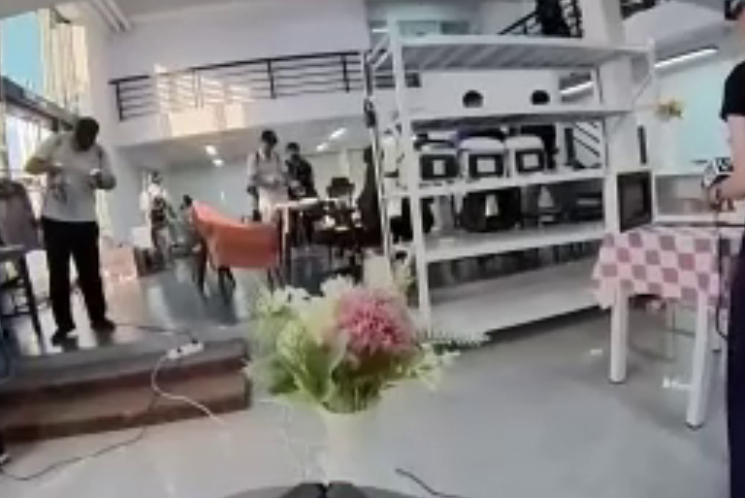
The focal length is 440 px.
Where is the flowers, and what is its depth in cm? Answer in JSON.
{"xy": [333, 339], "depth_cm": 34.1}
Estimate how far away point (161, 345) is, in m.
2.68
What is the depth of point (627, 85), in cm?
285.2
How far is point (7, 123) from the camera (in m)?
4.20
